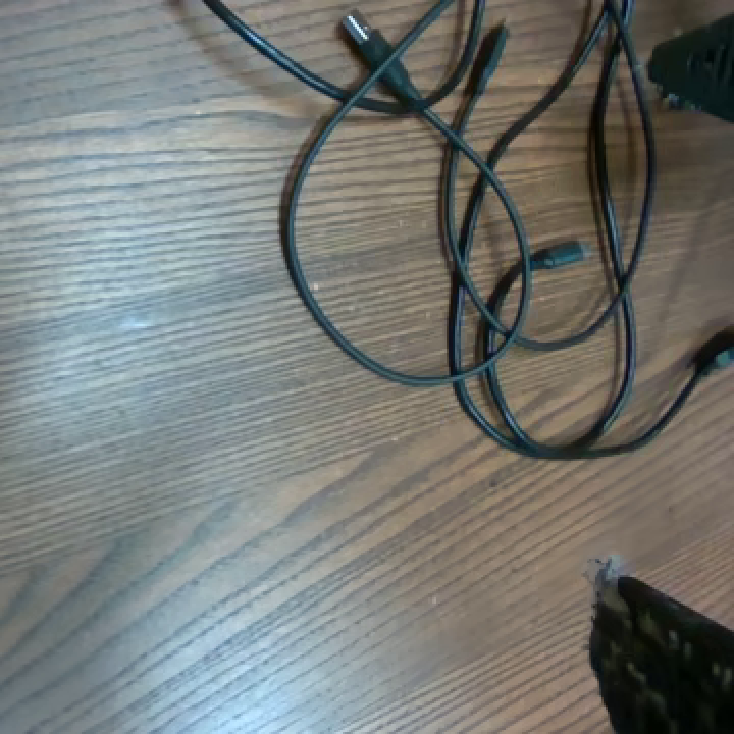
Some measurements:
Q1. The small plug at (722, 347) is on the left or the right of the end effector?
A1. The small plug at (722, 347)? right.

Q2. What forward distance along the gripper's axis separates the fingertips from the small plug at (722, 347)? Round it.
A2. Roughly 28 centimetres.

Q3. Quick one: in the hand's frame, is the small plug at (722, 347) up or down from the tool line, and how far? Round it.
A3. The gripper should go 9 centimetres down.

